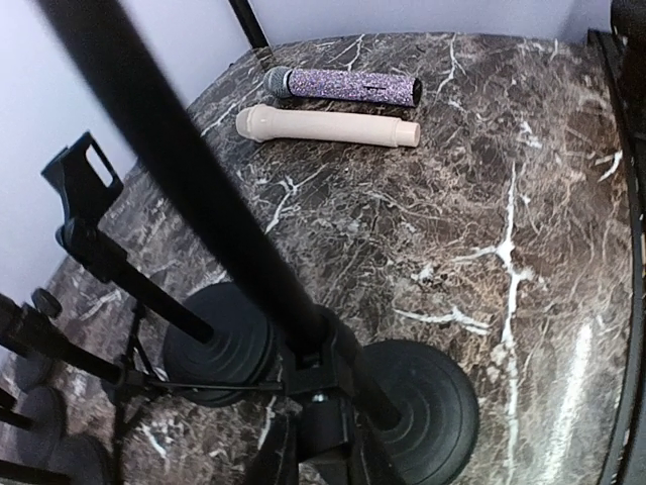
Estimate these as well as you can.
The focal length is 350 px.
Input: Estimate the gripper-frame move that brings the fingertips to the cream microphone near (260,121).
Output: left by 7.0cm, up by 6.0cm, forward by 36.6cm
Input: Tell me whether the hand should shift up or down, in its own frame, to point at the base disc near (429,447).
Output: down
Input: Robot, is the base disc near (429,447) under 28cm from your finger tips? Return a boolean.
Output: true
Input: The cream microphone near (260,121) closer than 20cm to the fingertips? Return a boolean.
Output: false
